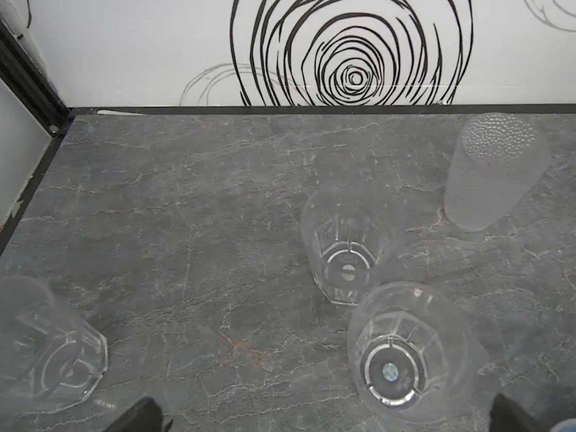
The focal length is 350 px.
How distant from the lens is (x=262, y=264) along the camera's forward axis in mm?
360

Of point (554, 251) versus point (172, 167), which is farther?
point (172, 167)

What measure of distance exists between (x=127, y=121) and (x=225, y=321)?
307 mm

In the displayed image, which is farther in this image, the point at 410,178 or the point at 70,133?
the point at 70,133

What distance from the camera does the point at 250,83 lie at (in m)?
0.497

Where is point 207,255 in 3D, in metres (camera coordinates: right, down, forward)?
(-0.081, 0.039, 0.372)

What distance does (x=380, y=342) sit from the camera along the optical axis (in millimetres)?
303

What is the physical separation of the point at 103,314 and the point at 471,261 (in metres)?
0.366

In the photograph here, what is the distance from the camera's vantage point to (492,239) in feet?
1.133

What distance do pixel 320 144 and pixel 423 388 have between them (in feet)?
0.920

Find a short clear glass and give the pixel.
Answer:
(410, 354)

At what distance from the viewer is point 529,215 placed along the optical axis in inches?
13.97

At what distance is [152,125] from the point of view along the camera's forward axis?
1.587 feet

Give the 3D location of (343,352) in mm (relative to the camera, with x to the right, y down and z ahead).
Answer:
(51, 115, 306)

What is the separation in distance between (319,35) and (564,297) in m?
0.391

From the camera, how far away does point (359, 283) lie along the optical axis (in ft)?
1.100

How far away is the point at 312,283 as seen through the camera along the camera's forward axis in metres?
0.344

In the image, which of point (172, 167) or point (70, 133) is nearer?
point (172, 167)
